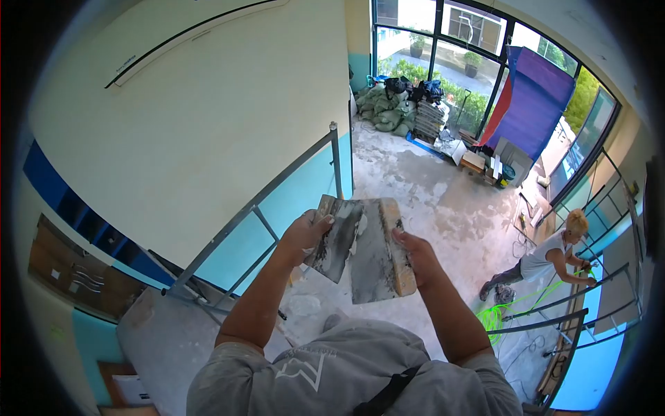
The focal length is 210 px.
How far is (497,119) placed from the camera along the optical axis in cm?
233.6

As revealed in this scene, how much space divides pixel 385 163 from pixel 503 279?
2128 mm

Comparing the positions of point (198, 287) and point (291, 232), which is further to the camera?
point (198, 287)

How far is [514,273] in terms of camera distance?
54.82 inches

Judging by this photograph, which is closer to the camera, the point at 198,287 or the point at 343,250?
the point at 343,250

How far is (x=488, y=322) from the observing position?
5.361 ft

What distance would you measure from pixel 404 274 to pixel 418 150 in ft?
9.90

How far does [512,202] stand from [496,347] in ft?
6.46

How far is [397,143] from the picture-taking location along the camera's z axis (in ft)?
10.27

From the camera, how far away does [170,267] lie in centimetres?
101.7

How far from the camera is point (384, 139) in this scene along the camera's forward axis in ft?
10.15

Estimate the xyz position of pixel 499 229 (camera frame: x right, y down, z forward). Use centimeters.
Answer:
(214.5, 25.5, 218.3)

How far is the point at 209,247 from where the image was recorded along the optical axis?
0.78 metres

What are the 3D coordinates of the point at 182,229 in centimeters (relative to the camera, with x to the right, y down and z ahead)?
(-198.4, 25.1, 218.5)

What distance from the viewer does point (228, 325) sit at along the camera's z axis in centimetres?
32.8

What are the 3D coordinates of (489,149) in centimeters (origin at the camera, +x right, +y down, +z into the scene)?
(244.5, -96.7, 265.8)

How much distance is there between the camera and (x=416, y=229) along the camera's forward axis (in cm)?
234.8

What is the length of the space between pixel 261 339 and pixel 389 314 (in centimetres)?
193.6

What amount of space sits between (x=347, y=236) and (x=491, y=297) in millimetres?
2422

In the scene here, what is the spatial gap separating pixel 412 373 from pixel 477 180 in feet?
9.84
